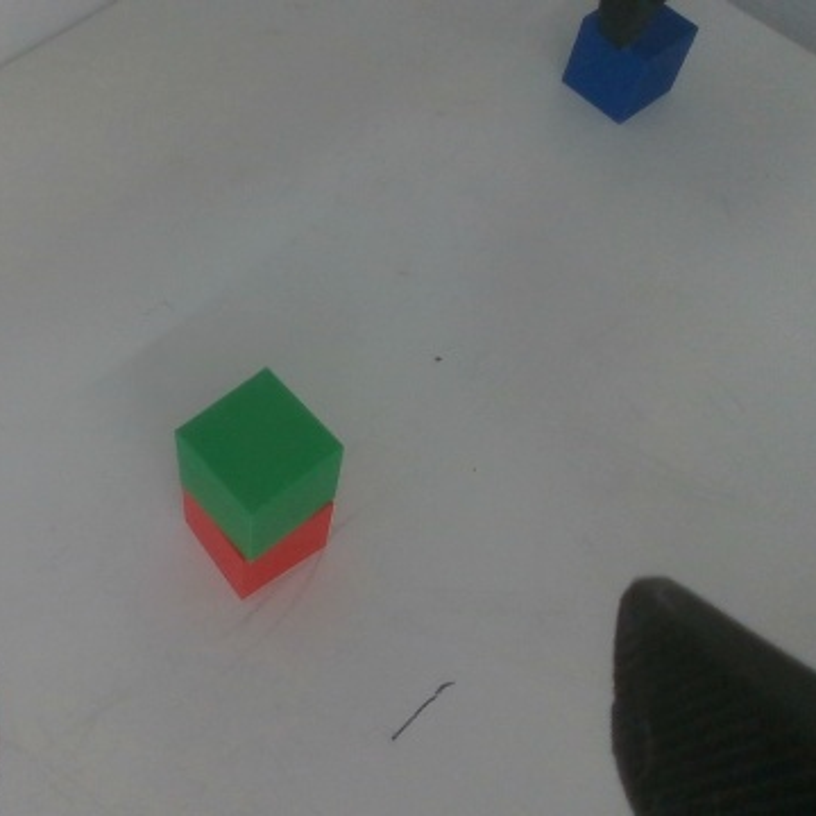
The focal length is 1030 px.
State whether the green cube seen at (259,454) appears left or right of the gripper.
left
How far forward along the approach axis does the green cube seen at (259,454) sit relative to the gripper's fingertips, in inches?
11.0
